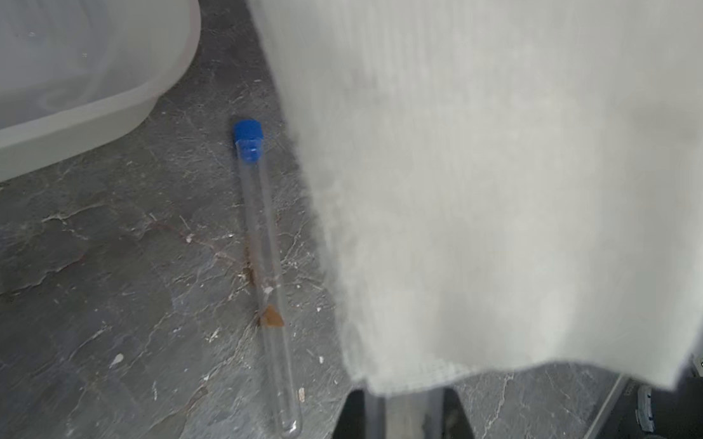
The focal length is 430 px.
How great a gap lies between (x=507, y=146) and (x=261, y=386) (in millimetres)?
211

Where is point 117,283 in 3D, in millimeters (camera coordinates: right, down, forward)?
(-107, 26, 213)

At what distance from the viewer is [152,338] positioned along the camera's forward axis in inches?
8.46

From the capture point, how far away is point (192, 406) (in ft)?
0.710

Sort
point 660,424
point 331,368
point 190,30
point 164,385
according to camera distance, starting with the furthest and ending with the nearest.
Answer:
point 660,424 → point 331,368 → point 164,385 → point 190,30

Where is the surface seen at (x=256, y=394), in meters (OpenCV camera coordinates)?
(-0.046, 0.081, 0.230)

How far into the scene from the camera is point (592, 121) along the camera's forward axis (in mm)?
49

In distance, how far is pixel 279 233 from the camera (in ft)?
0.840

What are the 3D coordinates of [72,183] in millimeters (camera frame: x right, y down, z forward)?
(-129, -18, 214)

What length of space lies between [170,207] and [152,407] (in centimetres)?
8.7

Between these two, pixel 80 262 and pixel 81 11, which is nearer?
pixel 80 262

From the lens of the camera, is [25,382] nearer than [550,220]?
No

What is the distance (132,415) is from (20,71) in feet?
0.516

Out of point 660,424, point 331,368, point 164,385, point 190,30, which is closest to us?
point 190,30

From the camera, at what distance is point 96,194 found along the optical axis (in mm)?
217

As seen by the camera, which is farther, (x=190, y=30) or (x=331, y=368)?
(x=331, y=368)

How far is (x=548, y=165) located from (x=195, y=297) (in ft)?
0.680

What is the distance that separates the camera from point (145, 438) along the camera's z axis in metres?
0.205

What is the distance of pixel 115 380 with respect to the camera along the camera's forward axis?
0.205 meters

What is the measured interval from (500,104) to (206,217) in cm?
21.2

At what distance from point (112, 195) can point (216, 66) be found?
93mm

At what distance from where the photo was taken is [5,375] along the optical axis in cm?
18.9

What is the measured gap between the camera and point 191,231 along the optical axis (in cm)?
23.4
